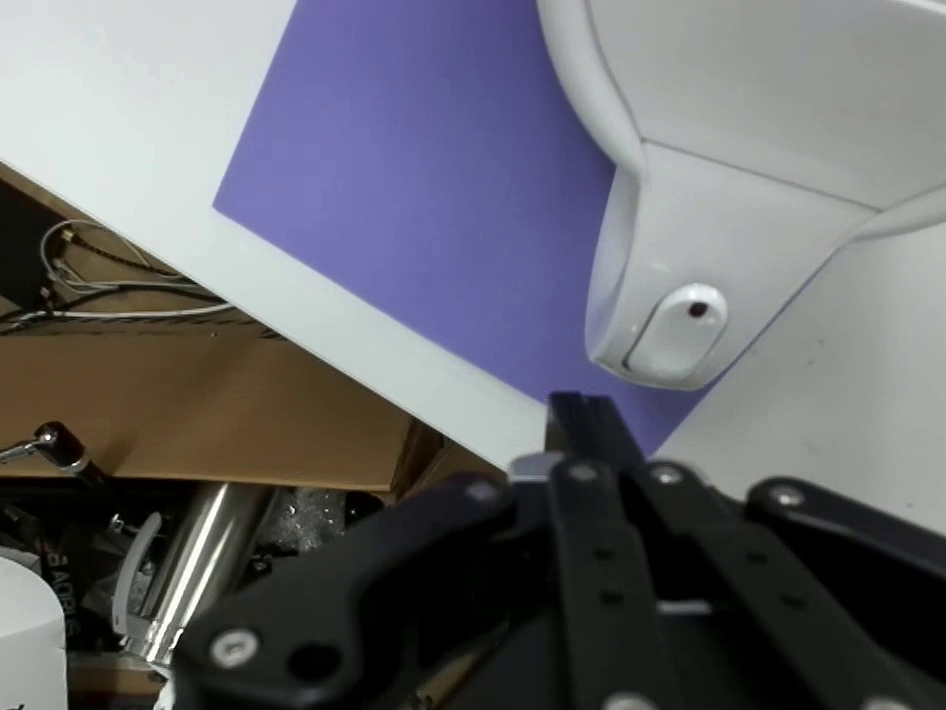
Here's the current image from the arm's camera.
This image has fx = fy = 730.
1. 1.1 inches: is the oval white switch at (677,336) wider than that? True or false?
false
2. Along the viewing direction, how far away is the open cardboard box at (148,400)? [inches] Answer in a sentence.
The depth of the open cardboard box at (148,400) is 34.1 inches.
